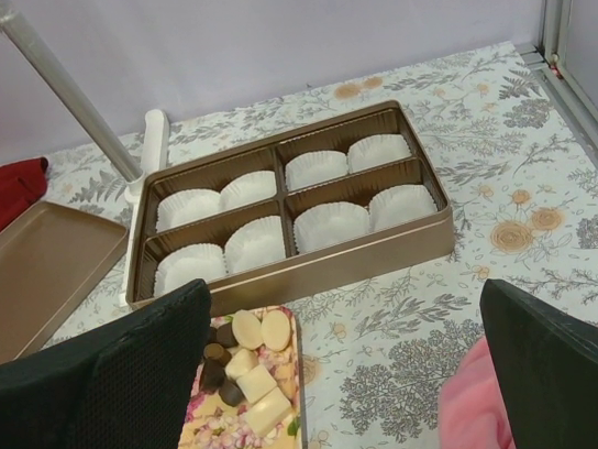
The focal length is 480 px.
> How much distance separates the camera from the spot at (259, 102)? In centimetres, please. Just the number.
74.5
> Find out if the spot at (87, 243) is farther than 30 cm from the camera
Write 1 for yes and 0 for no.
1
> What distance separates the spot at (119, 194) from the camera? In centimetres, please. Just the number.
68.6
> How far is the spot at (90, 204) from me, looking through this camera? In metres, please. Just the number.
0.692
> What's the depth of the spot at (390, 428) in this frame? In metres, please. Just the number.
0.366
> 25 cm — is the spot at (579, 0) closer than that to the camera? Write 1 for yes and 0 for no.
0
